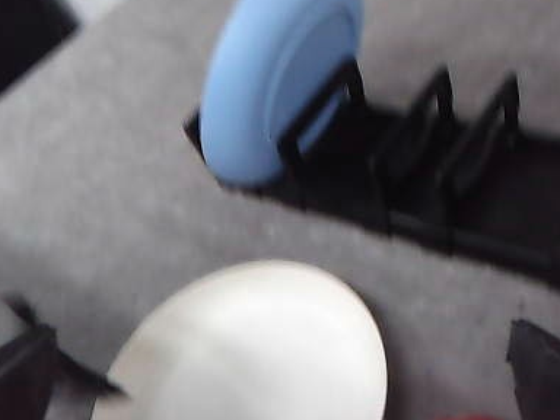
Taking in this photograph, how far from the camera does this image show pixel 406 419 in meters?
0.394

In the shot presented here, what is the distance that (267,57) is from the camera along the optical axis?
42.7 cm

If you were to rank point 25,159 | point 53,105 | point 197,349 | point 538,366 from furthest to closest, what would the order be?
point 53,105
point 25,159
point 197,349
point 538,366

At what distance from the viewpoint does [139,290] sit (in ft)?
1.802

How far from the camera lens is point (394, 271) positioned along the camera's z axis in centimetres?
46.6

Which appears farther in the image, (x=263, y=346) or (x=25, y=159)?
(x=25, y=159)

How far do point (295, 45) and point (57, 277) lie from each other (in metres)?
0.313

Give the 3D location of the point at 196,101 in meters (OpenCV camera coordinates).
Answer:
(-0.091, -0.118, 0.709)

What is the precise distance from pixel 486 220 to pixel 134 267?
29.4cm

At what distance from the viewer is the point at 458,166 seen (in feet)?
1.395

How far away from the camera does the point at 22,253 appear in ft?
2.105

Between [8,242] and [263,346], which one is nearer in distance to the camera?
[263,346]

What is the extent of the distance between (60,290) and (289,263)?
0.710ft

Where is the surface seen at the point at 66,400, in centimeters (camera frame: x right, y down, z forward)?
(-15.9, 14.2, 50.1)

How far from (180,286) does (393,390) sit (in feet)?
0.660

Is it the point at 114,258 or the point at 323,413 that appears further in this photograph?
the point at 114,258

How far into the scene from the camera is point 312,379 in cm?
43.0

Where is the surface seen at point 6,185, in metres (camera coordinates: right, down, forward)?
(-0.304, -0.027, 0.738)

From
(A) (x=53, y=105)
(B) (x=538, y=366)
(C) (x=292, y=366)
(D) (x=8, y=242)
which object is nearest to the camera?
(B) (x=538, y=366)

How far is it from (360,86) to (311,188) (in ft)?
0.328

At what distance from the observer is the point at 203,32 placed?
2.658ft

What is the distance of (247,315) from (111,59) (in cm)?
50.1

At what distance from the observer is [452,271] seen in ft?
1.467
